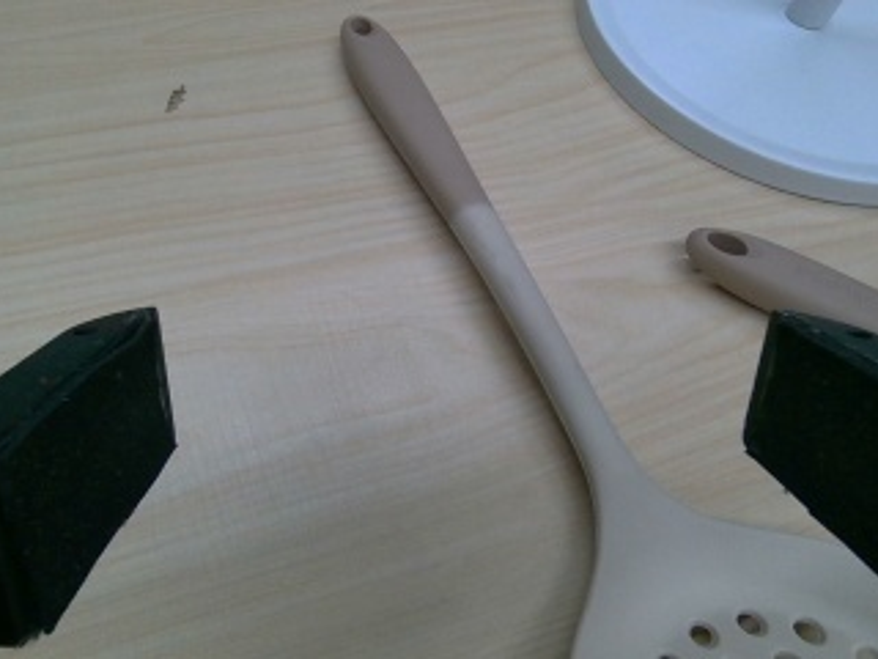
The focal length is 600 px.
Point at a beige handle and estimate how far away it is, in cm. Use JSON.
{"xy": [385, 78], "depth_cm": 23.2}
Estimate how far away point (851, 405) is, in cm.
7.5
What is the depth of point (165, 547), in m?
0.160
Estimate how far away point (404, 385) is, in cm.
18.7
